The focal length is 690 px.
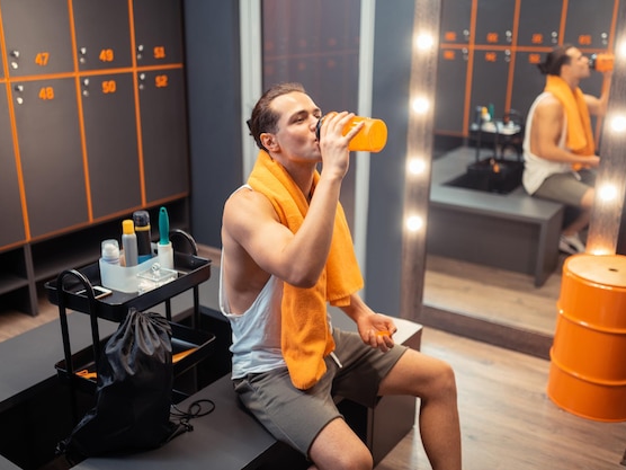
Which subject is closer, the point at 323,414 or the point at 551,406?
the point at 323,414

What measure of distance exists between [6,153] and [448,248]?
1.93m

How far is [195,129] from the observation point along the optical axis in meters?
3.70

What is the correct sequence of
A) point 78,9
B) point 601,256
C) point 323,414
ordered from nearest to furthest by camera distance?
point 323,414 → point 601,256 → point 78,9

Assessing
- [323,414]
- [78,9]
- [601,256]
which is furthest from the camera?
[78,9]

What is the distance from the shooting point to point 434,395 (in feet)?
6.19

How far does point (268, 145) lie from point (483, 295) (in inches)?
63.3

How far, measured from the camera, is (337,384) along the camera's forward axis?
190cm

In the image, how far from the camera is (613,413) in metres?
2.48

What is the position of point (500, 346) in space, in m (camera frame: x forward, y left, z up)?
(2.97, -0.80, -0.48)

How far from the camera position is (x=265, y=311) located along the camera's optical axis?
1.73 meters

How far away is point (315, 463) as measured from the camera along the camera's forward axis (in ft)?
5.26

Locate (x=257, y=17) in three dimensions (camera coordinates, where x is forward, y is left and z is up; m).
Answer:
(3.34, 0.27, 1.05)

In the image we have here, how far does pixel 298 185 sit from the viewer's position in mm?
1804

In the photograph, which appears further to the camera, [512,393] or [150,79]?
[150,79]

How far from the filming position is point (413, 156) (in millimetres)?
2914

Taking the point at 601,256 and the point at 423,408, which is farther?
the point at 601,256

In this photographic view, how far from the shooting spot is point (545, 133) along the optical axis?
2666 millimetres

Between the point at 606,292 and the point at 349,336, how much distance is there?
96cm

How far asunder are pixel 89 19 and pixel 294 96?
1775 millimetres

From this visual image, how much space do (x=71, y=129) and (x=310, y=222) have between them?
1.98 meters

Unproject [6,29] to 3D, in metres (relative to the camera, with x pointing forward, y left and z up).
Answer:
(2.79, 1.25, 0.83)

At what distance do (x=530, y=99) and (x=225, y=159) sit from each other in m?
1.62
